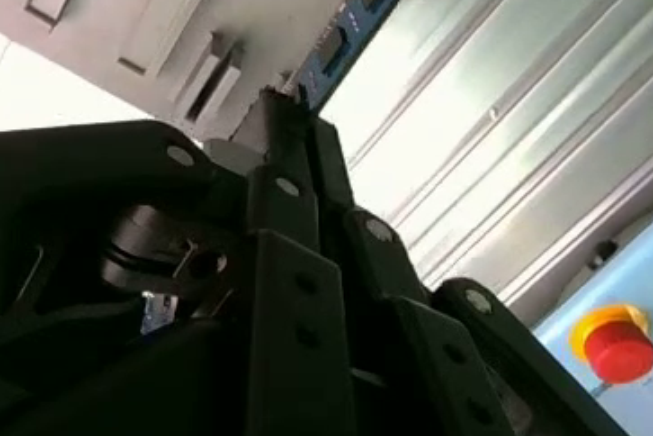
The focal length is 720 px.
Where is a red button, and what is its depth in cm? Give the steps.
Pixel: (623, 354)
Endpoints: (606, 323), (634, 380)
Size in the image = √((634 - 606)² + (380 - 323)²) = 64 px
Real size ≈ 2.9 cm
Distance from the camera = focal length × real size / size in the image = 720 × 2.9 / 64 = 32.6 cm
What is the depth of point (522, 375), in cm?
11.1
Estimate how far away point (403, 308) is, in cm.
10.4
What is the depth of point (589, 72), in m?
0.317
